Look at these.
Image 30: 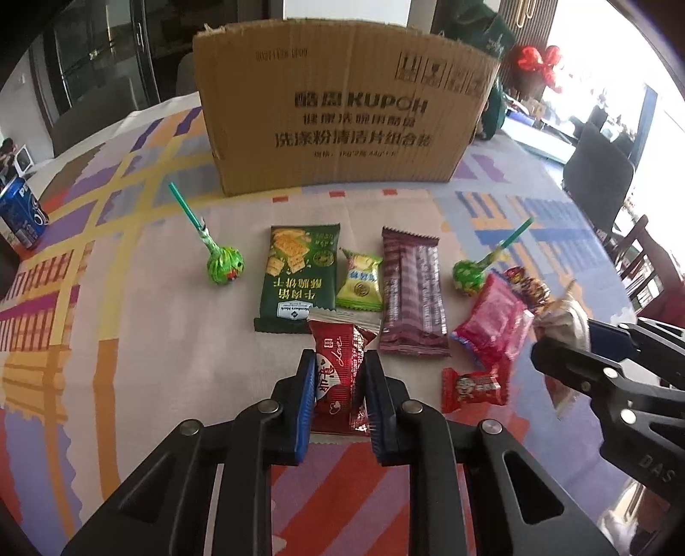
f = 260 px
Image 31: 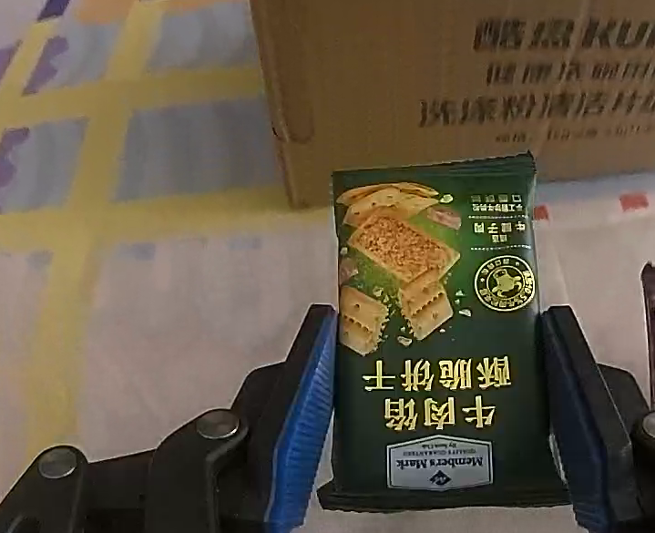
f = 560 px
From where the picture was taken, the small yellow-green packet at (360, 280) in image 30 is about 16.5 centimeters away.
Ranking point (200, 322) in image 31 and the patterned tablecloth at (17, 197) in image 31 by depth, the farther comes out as the patterned tablecloth at (17, 197) in image 31.
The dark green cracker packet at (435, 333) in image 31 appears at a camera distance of 11.9 centimeters.
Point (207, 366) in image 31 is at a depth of 20.5 centimeters.
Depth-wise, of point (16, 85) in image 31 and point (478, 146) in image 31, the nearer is point (478, 146) in image 31.
